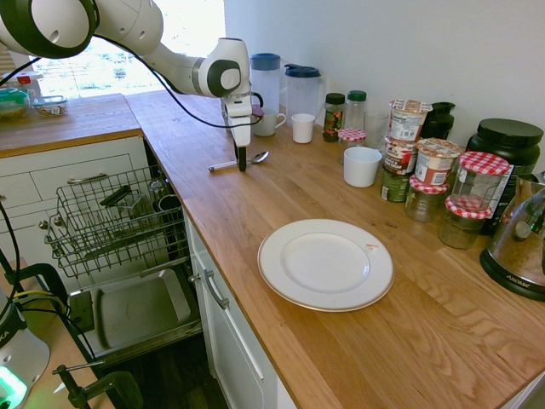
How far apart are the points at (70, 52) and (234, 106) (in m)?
0.44
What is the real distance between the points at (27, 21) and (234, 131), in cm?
49.7
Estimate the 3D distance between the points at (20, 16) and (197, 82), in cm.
40.3
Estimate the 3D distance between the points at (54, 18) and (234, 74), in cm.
43.0
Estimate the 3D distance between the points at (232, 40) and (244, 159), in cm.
30.7
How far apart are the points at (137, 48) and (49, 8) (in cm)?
20.2
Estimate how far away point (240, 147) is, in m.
0.92
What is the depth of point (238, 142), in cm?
87.3
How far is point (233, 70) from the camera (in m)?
0.79
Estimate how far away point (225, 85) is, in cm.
78.7
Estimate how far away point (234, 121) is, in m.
0.85
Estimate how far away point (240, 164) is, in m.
0.96
